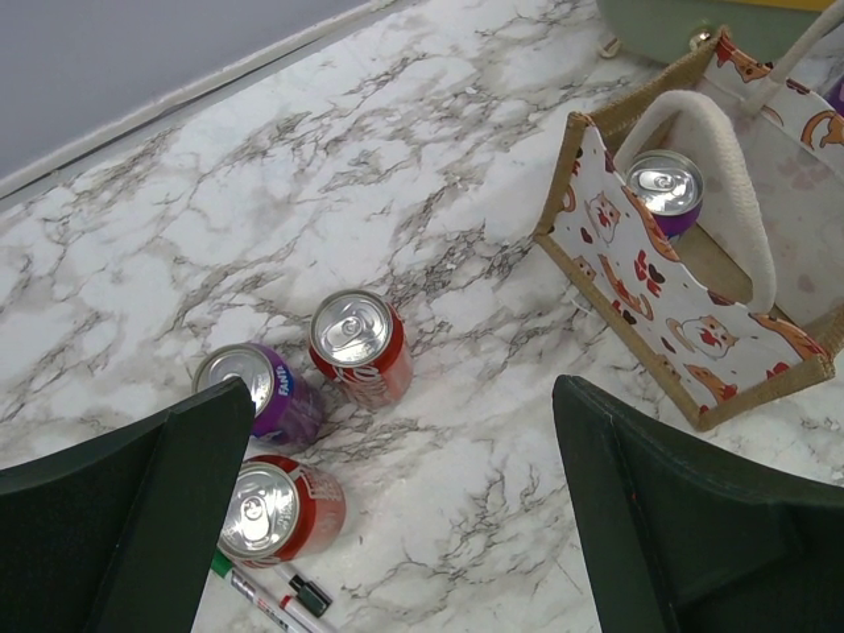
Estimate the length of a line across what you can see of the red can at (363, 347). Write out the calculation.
True size ≈ 6.1 cm
Edges: (332, 382), (395, 312)
Size in pixels = sqrt((395 - 332)^2 + (382 - 312)^2) = 94 px
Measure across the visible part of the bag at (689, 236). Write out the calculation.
True size ≈ 26.8 cm
Edges: (689, 54), (689, 420)
Size in pixels = 420 - 54 = 366 px
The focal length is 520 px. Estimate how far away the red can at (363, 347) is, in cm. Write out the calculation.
Distance = focal length * true size / size in pixels = 520 * 6.1 / 94 = 33.7 cm
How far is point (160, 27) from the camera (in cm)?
50.7
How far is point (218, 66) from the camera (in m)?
0.568
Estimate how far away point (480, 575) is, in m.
0.383
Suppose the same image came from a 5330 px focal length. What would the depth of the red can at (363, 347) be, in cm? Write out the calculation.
Distance = focal length * true size / size in pixels = 5330 * 6.1 / 94 = 345.9 cm
